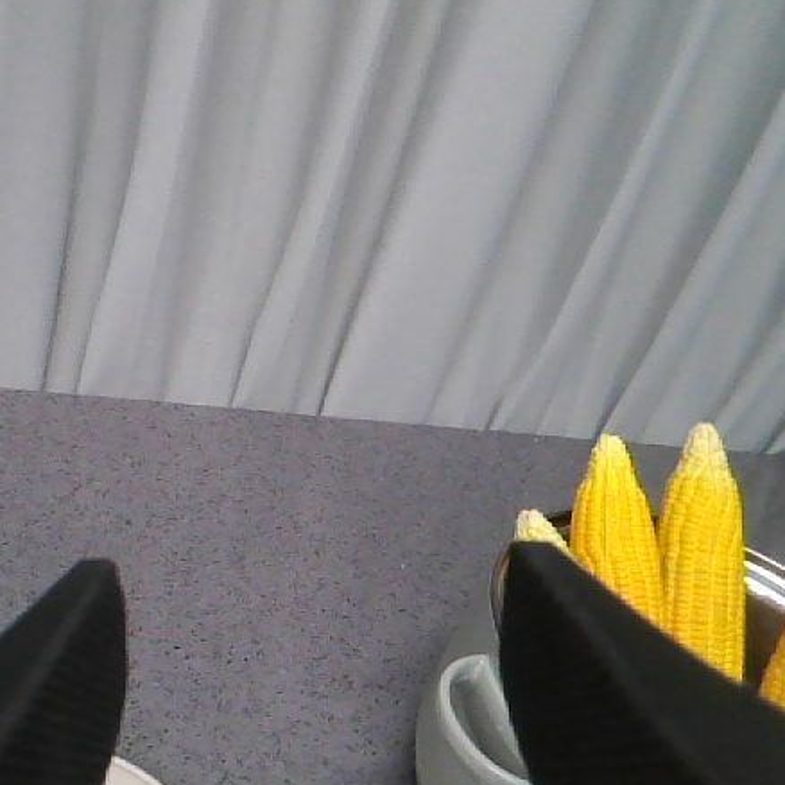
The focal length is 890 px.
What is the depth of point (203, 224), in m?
0.708
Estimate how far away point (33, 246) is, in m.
0.673
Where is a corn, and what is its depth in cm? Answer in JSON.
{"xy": [701, 513], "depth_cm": 48.5}
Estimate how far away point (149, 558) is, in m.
0.594
